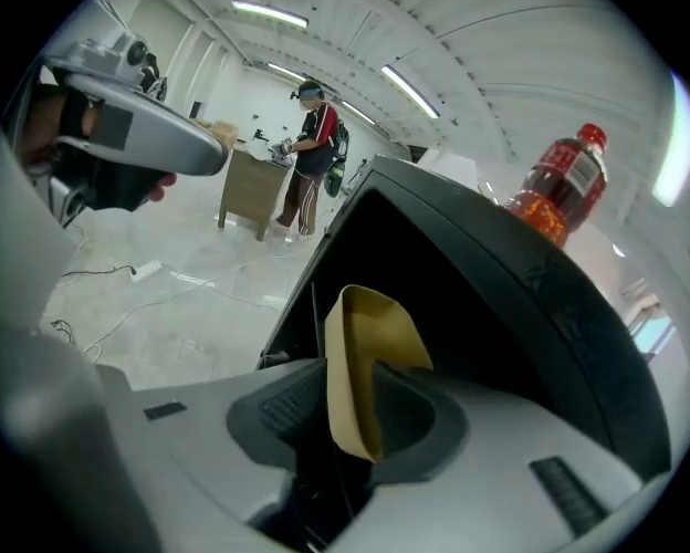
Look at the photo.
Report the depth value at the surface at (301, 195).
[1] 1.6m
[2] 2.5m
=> [1]
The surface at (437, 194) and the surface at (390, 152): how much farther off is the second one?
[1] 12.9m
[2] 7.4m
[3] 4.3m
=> [3]
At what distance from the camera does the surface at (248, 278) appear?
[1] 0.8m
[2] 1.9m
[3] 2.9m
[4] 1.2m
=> [4]
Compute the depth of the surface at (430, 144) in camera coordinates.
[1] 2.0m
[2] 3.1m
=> [2]
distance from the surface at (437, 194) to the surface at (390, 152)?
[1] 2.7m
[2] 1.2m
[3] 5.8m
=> [3]
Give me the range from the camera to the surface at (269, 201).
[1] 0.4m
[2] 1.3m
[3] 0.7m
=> [2]
